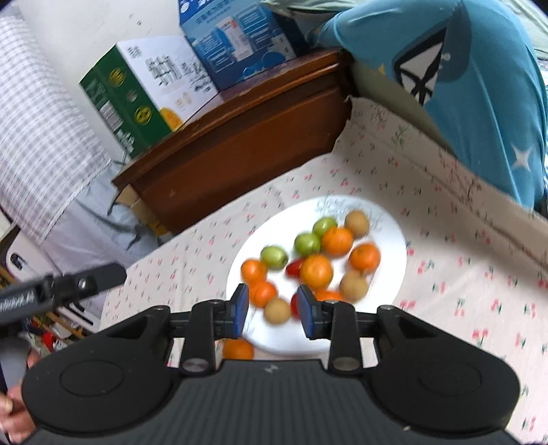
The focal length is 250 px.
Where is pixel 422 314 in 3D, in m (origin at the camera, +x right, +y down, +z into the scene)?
(0.129, 0.072, 0.181)

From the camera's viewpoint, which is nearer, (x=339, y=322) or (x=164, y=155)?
(x=339, y=322)

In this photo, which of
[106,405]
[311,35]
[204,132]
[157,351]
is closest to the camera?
[106,405]

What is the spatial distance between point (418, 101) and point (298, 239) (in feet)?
0.650

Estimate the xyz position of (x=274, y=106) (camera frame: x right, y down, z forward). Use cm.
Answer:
(0.6, -20.0, 38.0)

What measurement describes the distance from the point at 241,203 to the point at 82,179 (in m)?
0.493

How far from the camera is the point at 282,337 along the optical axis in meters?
0.223

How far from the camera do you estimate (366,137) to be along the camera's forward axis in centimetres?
33.8

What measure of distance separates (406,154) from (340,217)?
4.49 inches

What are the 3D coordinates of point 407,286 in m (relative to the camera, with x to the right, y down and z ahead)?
(0.126, 0.052, 0.207)

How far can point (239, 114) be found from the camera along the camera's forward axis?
385mm

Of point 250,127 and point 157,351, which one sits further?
point 250,127

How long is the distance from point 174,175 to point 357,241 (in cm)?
34.9

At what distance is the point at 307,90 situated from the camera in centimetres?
36.3

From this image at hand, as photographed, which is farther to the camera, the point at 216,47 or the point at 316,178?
the point at 216,47

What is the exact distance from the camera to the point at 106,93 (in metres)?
0.325

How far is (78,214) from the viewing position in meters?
0.547

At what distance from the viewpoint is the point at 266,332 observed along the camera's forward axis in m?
0.235

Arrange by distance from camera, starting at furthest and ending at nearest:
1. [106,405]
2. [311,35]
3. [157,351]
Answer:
[311,35] → [157,351] → [106,405]

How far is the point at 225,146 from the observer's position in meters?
0.422

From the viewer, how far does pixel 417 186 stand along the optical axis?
0.264m

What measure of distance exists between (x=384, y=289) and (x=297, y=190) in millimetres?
228

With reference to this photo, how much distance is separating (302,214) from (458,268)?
20.7cm
